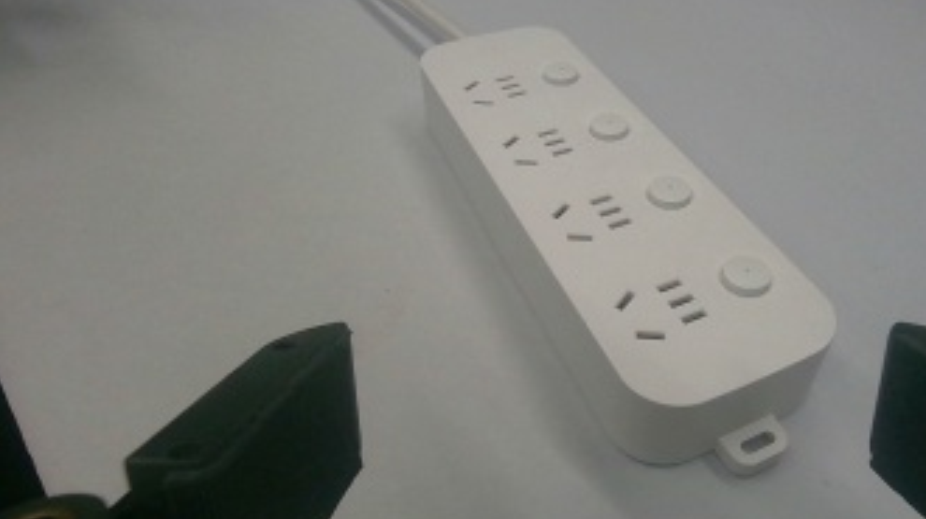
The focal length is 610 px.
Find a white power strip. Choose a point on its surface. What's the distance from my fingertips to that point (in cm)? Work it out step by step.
Where the fingertips would meet: at (594, 346), depth ≈ 11.2 cm
White power strip: at (688, 321), depth ≈ 16.6 cm
Ahead = object depth - fingertip depth = 16.6 - 11.2 = 5.4 cm
Right of the fingertips ≈ 3.0 cm
Down from the fingertips ≈ -0.4 cm
Distance = √(ahead² + right² + down²) = √(5.4² + 3.0² + (-0.4)²) = 6.2 cm
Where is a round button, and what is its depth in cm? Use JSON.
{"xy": [747, 279], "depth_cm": 17.4}
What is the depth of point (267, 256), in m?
0.22
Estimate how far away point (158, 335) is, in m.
0.20
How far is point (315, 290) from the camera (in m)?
0.21
